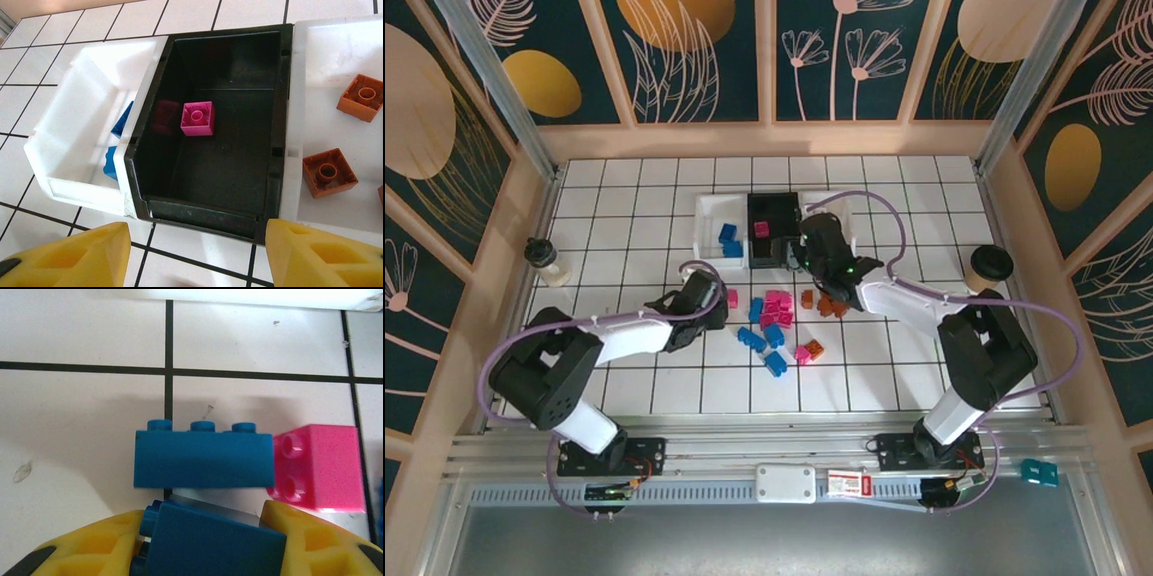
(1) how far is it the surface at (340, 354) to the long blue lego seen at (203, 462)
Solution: In the real scene, the surface at (340, 354) and the long blue lego seen at (203, 462) are separated by 10.8 cm, point to point.
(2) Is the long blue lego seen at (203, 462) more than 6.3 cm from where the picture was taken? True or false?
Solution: true
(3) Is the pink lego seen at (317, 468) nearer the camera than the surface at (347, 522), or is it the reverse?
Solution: In the comparison between the pink lego seen at (317, 468) and the surface at (347, 522), the closer to the camera is the pink lego seen at (317, 468).
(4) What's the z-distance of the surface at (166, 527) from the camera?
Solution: Looking through the camera, the surface at (166, 527) is about 7.0 cm away.
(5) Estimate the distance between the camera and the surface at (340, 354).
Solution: The estimated depth of the surface at (340, 354) from the camera is 13.0 cm.
